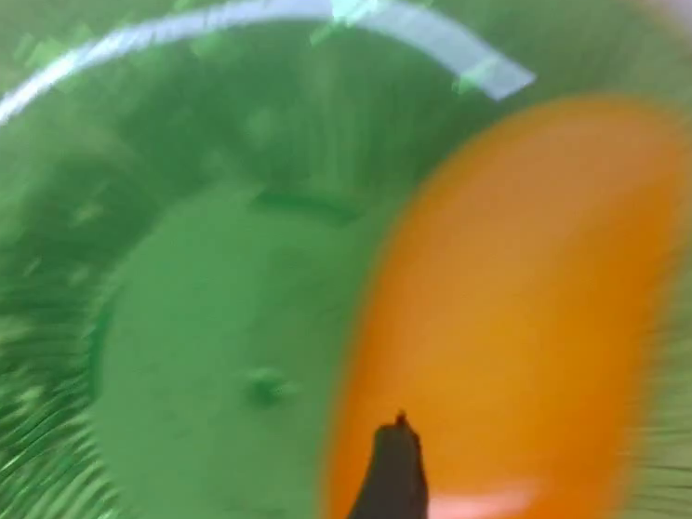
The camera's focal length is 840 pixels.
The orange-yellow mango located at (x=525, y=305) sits 17.4 cm from the camera.
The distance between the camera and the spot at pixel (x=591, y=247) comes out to 17.7 cm.
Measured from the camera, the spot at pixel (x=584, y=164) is 18.2 cm away.
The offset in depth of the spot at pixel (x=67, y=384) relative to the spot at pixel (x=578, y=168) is 6.4 cm.
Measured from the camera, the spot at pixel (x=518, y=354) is 17.2 cm away.
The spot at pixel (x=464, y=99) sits 22.4 cm from the camera.
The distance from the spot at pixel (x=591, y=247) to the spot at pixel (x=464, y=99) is 6.5 cm.
